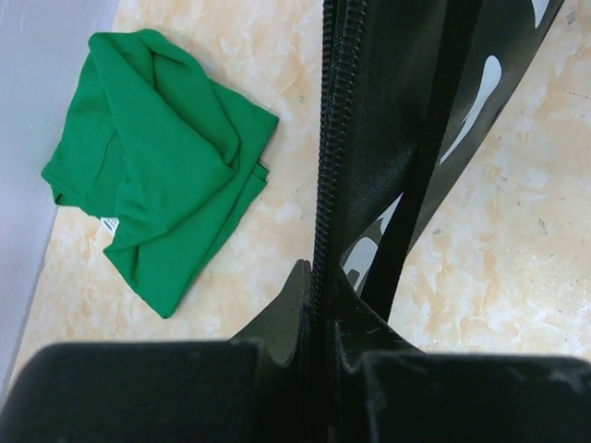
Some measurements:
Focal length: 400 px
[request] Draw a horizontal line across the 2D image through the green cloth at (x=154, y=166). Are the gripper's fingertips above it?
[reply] no
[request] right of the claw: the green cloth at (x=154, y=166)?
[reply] no
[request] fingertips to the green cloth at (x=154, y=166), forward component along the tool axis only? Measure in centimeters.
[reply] 18.3
